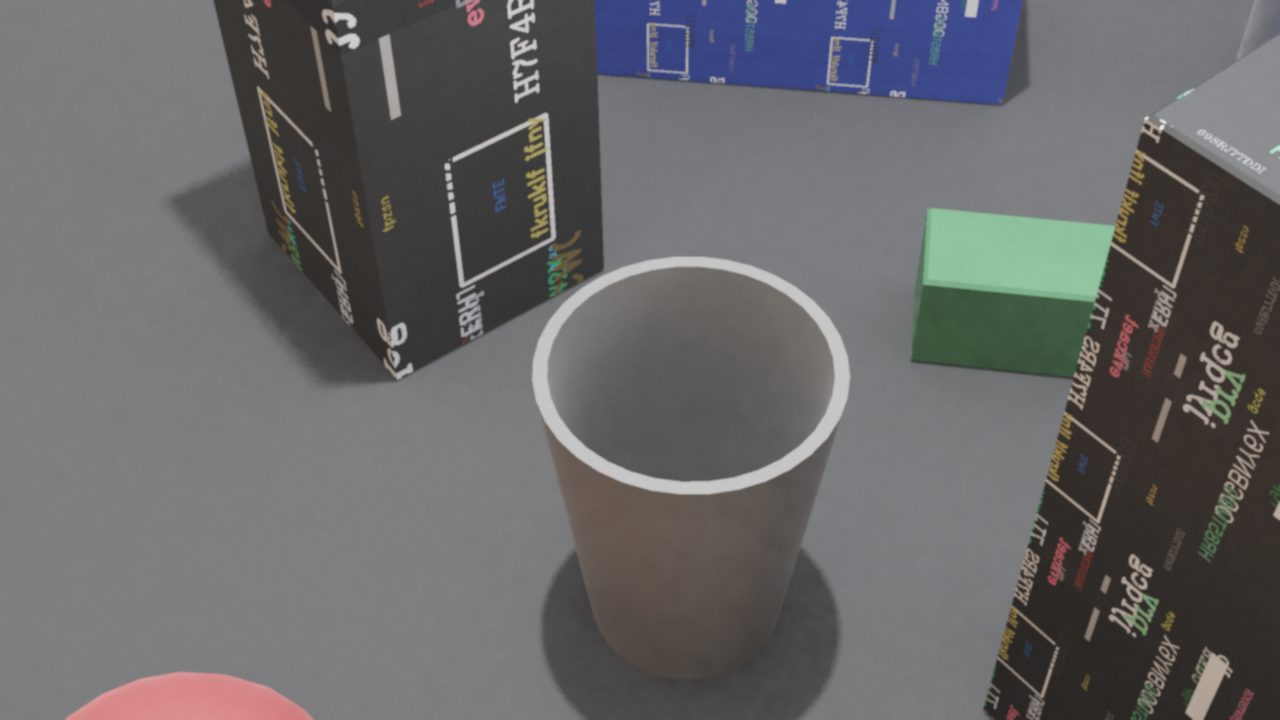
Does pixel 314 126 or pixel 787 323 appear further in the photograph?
pixel 314 126

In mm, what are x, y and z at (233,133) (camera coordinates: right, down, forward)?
(-127, -71, 532)

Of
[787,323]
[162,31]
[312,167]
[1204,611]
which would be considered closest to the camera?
[1204,611]

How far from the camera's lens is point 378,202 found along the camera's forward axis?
416 millimetres

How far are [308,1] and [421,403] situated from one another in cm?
12.0

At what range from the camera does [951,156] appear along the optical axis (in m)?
0.522

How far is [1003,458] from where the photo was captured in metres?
0.444

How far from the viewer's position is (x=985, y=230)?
0.455 metres

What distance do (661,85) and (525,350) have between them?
12.0 cm

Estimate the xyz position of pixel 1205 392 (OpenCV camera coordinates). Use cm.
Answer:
(9.3, 0.5, 28.1)

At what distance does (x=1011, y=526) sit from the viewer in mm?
429

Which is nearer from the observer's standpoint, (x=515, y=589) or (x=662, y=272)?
(x=662, y=272)

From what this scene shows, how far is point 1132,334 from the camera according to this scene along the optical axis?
289 mm

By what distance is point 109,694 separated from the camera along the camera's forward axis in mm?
335

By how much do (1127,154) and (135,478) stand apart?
30.5 cm

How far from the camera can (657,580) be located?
14.25 inches

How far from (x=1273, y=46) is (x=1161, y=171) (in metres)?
0.030

